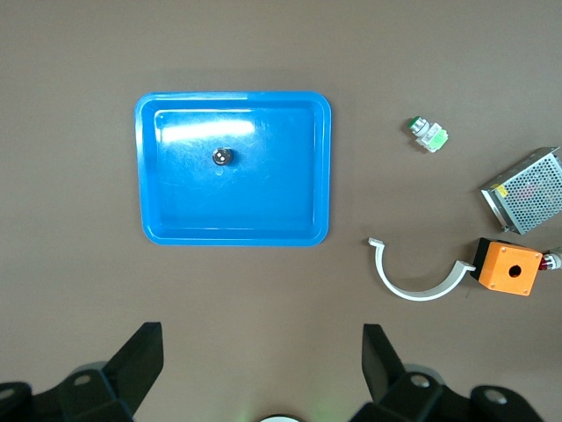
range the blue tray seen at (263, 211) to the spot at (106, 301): 36.0 centimetres
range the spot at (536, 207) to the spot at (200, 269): 60.3 centimetres
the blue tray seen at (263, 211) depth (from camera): 62.1 centimetres
